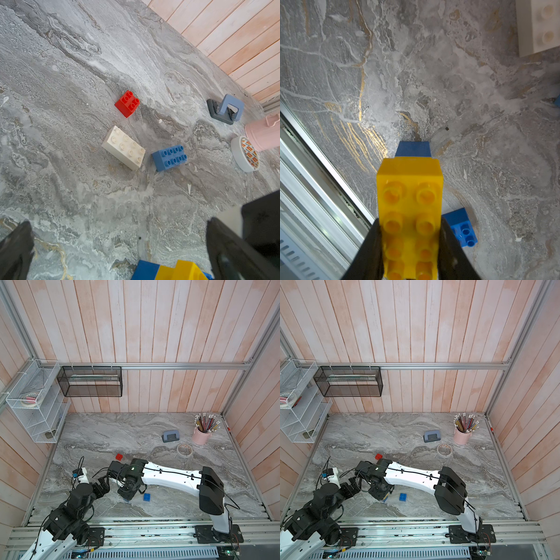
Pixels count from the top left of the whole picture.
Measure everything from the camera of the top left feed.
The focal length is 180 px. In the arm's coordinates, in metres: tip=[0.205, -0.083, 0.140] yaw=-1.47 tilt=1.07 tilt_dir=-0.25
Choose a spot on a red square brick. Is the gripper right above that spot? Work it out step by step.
Red square brick: at (127, 103)
Spot straight below the gripper: (56, 227)
Error right in the image ≈ 0.084 m
Error up in the image ≈ 0.174 m
Image right, in the arm's axes = (cos(yaw), sin(yaw)) = (cos(-1.47), sin(-1.47)) = (0.101, -0.995)
Image up, in the arm's axes = (-sin(yaw), cos(yaw)) = (0.995, 0.101)
Move = error right * image right + error up * image up = 0.084 * (0.101, -0.995) + 0.174 * (0.995, 0.101) = (0.182, -0.066) m
New position = tip + move = (0.205, -0.083) + (0.182, -0.066) = (0.387, -0.149) m
Distance to move = sqrt(0.182^2 + (-0.066)^2) = 0.194 m
Lined up (within 0.02 m)? 0.194 >= 0.02, so no
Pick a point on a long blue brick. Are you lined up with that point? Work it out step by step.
Long blue brick: at (170, 157)
Spot straight below the gripper: (56, 227)
Error right in the image ≈ 0.171 m
Error up in the image ≈ 0.100 m
Image right, in the arm's axes = (cos(yaw), sin(yaw)) = (cos(-1.47), sin(-1.47)) = (0.101, -0.995)
Image up, in the arm's axes = (-sin(yaw), cos(yaw)) = (0.995, 0.101)
Move = error right * image right + error up * image up = 0.171 * (0.101, -0.995) + 0.100 * (0.995, 0.101) = (0.117, -0.160) m
New position = tip + move = (0.205, -0.083) + (0.117, -0.160) = (0.322, -0.243) m
Distance to move = sqrt(0.117^2 + (-0.160)^2) = 0.198 m
Lined up (within 0.02 m)? 0.198 >= 0.02, so no
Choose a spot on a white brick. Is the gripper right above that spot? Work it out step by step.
White brick: at (125, 147)
Spot straight below the gripper: (56, 227)
Error right in the image ≈ 0.076 m
Error up in the image ≈ 0.098 m
Image right, in the arm's axes = (cos(yaw), sin(yaw)) = (cos(-1.47), sin(-1.47)) = (0.101, -0.995)
Image up, in the arm's axes = (-sin(yaw), cos(yaw)) = (0.995, 0.101)
Move = error right * image right + error up * image up = 0.076 * (0.101, -0.995) + 0.098 * (0.995, 0.101) = (0.105, -0.066) m
New position = tip + move = (0.205, -0.083) + (0.105, -0.066) = (0.310, -0.149) m
Distance to move = sqrt(0.105^2 + (-0.066)^2) = 0.124 m
Lined up (within 0.02 m)? 0.124 >= 0.02, so no
